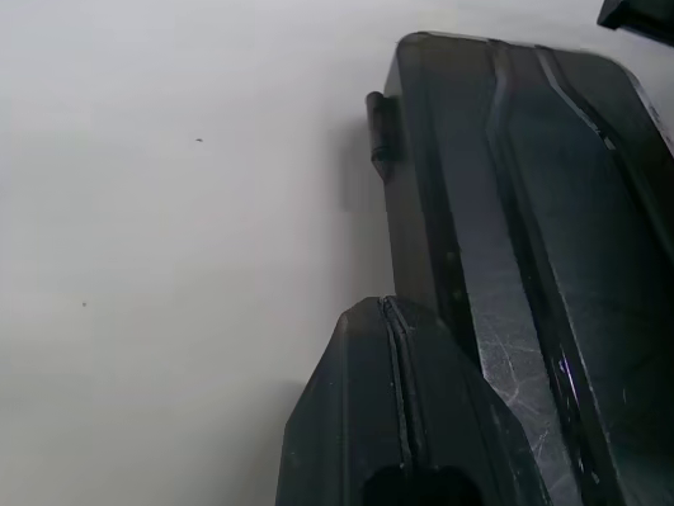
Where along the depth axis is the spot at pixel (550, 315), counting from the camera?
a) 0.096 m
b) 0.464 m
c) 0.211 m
a)
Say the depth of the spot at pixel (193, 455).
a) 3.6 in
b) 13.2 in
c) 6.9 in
a)
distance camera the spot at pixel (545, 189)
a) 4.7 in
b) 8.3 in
a)
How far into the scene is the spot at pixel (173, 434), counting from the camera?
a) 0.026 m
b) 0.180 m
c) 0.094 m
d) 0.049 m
c)
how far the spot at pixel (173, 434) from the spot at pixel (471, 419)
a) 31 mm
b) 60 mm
b)
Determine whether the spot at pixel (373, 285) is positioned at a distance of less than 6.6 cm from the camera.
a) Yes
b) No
b)
